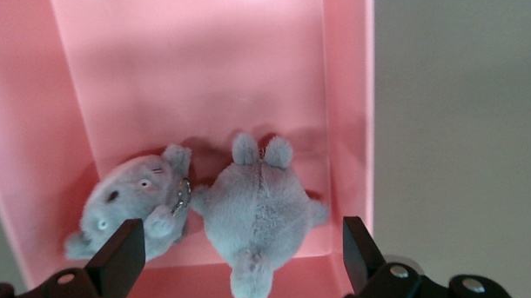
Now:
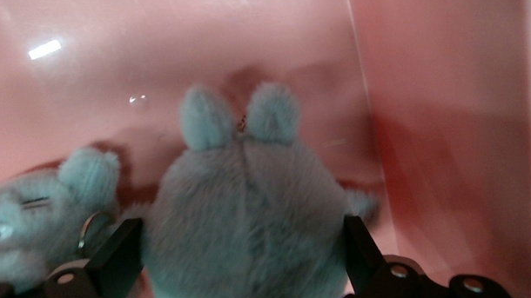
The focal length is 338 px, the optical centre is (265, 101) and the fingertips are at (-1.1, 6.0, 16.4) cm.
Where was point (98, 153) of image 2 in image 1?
[182, 147]
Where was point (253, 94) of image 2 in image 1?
[270, 141]
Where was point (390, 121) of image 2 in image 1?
[337, 166]
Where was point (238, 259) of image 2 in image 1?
[249, 217]
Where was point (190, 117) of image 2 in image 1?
[238, 148]
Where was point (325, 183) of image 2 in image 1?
[298, 193]
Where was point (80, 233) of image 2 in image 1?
[178, 187]
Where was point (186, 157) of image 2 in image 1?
[232, 167]
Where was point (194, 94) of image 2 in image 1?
[242, 137]
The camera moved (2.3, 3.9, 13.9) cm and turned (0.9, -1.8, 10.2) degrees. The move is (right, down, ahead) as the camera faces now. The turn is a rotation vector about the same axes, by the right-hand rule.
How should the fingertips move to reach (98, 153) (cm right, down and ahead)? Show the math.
Match in image 1: (182, 147)
Lens distortion: small
Corrected for the turn = (182, 147) rotated by (-0.9, 1.8, -10.2) degrees = (203, 165)
Shift in x = 203 - 98 = 105 px
Pixels from centre = 203 - 265 = -62 px
Depth = (focal length * move right - pixels from centre * move ahead) / shift = (338 * 2.3 - (-62) * 13.9) / 105 = (777.4 - (-861.8)) / 105 = 1639.2 / 105 = 15.6 cm
Right of the camera = (x - centre x) * depth / focal length = (98 - 265) * 15.6 / 338 = -7.7 cm
Down from the camera = (y - centre y) * depth / focal length = (153 - 101) * 15.6 / 338 = 2.4 cm
From the fingertips = (right, down, depth) - fingertips = (-7.7, 2.4, 15.6) - (-1.1, 6.0, 16.4) = (-6.6, -3.6, -0.8) cm
Would closing now pinch that exact spot? no
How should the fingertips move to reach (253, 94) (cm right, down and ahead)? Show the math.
Match in image 1: (270, 141)
Lens distortion: small
Corrected for the turn = (270, 141) rotated by (-0.9, 1.8, -10.2) degrees = (288, 144)
Shift in y = 144 - 94 = 50 px
Pixels from centre = 144 - 101 = 43 px
Depth = (focal length * move down - pixels from centre * move ahead) / shift = (338 * 3.9 - 43 * 13.9) / 50 = (1318.2 - 597.7) / 50 = 720.5 / 50 = 14.4 cm
Right of the camera = (x - centre x) * depth / focal length = (253 - 265) * 14.4 / 338 = -0.5 cm
Down from the camera = (y - centre y) * depth / focal length = (94 - 101) * 14.4 / 338 = -0.3 cm
From the fingertips = (right, down, depth) - fingertips = (-0.5, -0.3, 14.4) - (-1.1, 6.0, 16.4) = (0.6, -6.3, -2.0) cm
Would closing now pinch that exact spot? no
